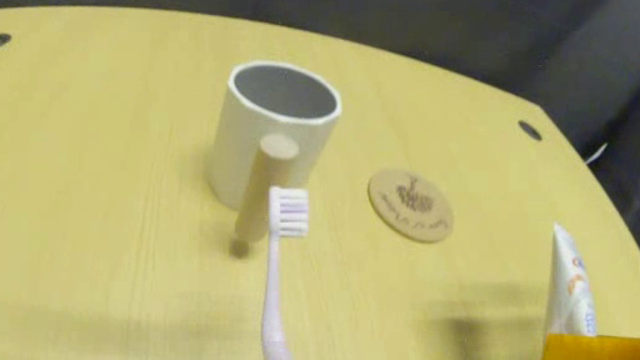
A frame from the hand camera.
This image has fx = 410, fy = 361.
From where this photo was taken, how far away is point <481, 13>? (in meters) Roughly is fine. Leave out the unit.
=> 0.67
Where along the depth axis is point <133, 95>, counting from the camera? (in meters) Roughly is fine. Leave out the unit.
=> 0.37
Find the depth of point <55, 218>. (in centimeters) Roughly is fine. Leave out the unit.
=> 24
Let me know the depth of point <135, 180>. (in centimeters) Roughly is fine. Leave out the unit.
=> 29
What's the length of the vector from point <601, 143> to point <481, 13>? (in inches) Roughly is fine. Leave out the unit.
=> 18
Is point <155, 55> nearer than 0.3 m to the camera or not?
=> No
